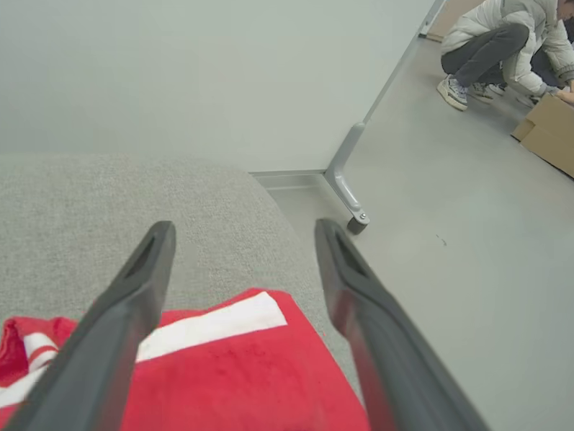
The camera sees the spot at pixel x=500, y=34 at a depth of 77.0 in.
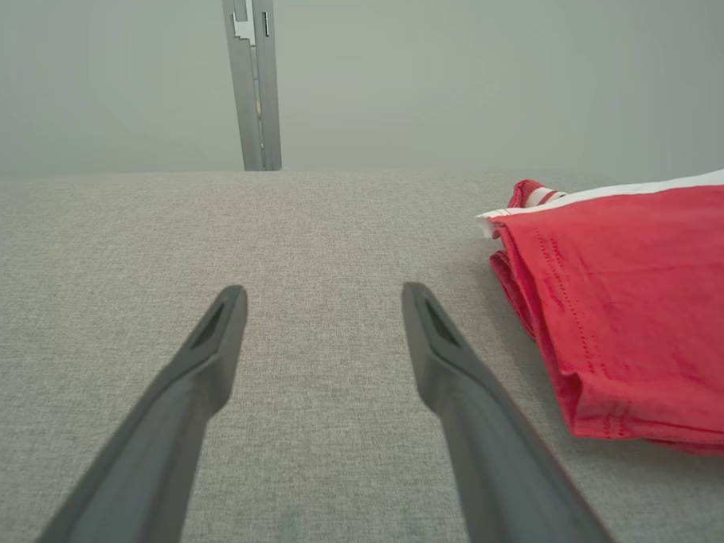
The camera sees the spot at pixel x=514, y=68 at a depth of 27.3 in.
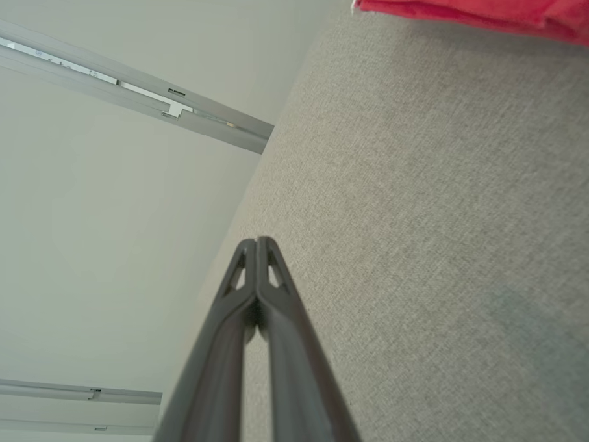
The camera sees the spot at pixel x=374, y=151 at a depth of 8.5 in.
